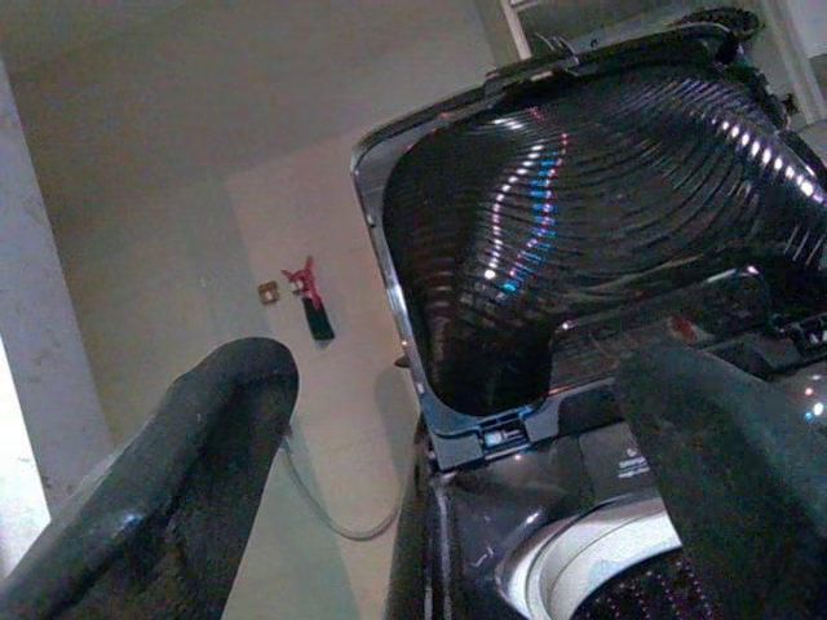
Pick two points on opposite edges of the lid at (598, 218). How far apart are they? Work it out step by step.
True span ≈ 46.8 cm
Edge pixels: (395, 316), (785, 128)
Apparent span = √((785 − 395)² + (316 − 128)²) = 433 px
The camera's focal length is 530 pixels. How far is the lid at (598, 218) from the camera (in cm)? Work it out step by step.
Depth = focal length × true span ÷ apparent span = 530 × 46.8 ÷ 433 = 57.3 cm
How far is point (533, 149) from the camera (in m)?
0.59
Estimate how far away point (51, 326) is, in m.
0.18
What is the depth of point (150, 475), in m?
0.06
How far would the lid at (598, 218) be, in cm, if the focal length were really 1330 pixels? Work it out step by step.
Depth = focal length × true span ÷ apparent span = 1330 × 46.8 ÷ 433 = 143.8 cm
